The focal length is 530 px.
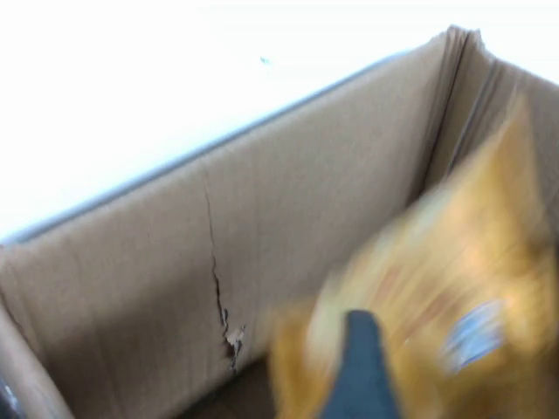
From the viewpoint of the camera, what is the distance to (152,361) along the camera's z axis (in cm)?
27.7

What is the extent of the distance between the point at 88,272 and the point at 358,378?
15.3 cm

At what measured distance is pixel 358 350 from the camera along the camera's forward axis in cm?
9.2

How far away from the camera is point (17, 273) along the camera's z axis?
184mm

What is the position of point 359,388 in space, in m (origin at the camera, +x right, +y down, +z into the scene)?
(0.013, 0.026, 0.081)

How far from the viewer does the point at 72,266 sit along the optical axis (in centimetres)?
20.1

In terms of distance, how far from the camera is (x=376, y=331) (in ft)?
0.326

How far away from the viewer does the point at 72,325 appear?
0.219 metres

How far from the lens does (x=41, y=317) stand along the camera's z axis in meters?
0.204

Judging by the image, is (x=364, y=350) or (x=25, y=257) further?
(x=25, y=257)

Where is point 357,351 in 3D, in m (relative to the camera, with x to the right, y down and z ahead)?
(0.014, 0.023, 0.092)

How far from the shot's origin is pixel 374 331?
0.326ft

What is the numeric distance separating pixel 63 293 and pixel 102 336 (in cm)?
4.0

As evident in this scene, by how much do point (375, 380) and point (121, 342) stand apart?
19.2 centimetres

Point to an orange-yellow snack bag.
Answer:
(454,288)

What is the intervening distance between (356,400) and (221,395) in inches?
11.04
